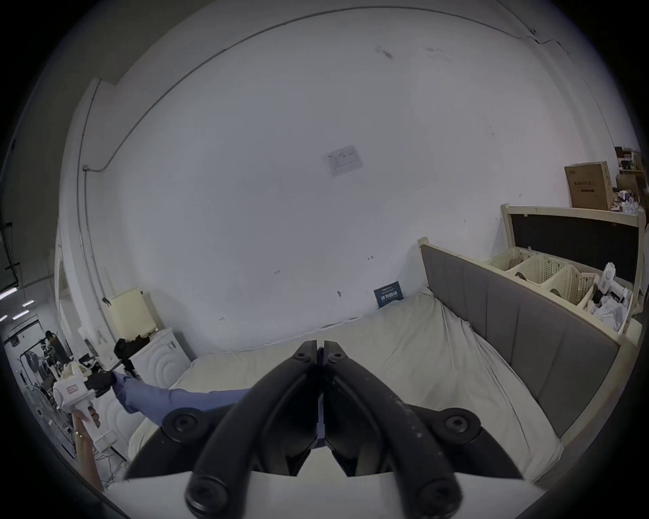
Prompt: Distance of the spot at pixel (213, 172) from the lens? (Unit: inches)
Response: 46.4 in

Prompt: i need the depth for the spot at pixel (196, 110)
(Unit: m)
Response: 1.077 m

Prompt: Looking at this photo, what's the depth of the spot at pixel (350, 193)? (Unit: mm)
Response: 1149 mm

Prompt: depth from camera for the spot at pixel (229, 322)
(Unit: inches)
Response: 55.0 in

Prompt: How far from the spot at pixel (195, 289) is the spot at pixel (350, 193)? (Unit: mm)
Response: 1415 mm

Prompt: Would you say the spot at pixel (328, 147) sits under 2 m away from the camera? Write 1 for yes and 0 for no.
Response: 1

